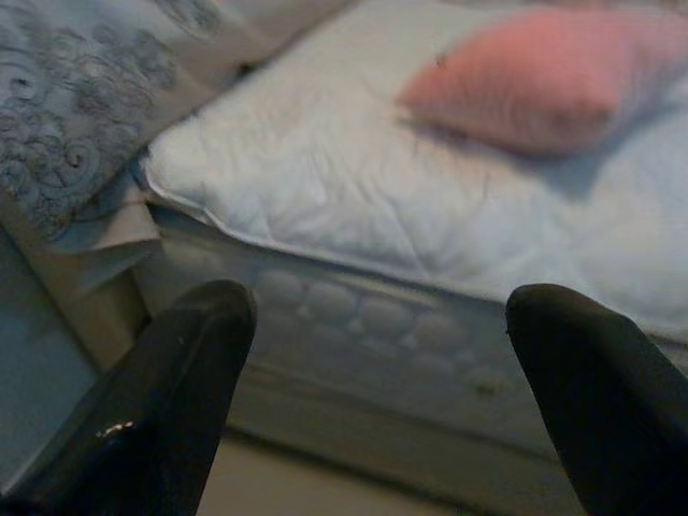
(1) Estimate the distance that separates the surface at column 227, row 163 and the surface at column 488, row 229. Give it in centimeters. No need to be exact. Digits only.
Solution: 34
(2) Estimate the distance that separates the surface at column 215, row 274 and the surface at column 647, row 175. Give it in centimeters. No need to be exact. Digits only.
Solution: 56
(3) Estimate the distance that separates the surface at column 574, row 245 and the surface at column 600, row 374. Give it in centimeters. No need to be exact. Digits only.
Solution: 45
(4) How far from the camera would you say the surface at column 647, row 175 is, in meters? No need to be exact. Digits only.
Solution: 0.52
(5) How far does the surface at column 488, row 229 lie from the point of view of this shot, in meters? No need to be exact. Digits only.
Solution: 0.49
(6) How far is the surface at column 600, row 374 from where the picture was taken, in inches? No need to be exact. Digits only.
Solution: 3
